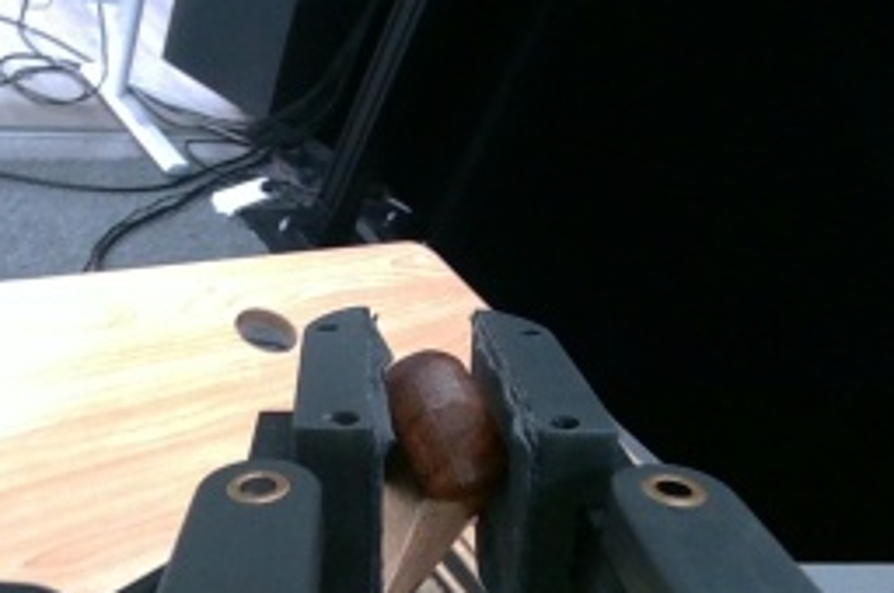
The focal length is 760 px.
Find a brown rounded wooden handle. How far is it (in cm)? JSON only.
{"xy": [448, 430], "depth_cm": 9.8}
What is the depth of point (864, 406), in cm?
119.4
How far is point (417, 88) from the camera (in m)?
1.74
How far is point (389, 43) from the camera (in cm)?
162.4
